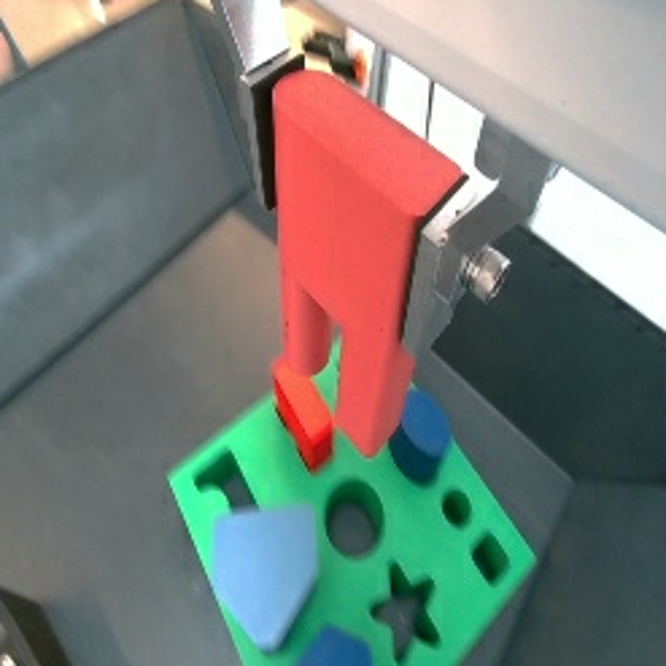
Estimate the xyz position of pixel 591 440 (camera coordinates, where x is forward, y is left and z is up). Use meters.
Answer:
(0.409, -0.251, -0.079)

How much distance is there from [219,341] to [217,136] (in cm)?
22.6

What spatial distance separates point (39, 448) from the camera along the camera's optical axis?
1.402 ft

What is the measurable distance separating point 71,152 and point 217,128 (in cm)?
18.1

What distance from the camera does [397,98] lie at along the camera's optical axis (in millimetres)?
509

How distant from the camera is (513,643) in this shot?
365mm

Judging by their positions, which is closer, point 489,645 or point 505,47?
point 505,47

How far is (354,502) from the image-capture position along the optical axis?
0.412 meters

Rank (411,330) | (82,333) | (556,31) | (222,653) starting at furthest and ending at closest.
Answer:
(82,333), (222,653), (411,330), (556,31)

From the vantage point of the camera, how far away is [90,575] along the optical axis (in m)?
0.380

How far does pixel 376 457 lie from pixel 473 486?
8.9 centimetres

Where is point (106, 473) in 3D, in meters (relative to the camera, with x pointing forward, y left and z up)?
(0.420, 0.230, -0.107)

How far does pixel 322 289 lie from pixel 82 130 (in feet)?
1.530

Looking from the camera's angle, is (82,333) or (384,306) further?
(82,333)

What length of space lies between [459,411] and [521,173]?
39.8 centimetres

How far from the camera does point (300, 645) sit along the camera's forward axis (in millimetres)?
321

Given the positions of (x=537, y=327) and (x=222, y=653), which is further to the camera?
(x=537, y=327)

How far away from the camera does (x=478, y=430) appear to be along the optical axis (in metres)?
0.458

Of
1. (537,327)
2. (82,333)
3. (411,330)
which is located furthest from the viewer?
(82,333)

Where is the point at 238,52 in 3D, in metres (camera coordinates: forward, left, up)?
(0.129, 0.029, 0.065)

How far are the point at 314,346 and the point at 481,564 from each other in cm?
29.9

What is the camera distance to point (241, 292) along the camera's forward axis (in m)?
0.524

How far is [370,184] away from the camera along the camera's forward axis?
11.1cm
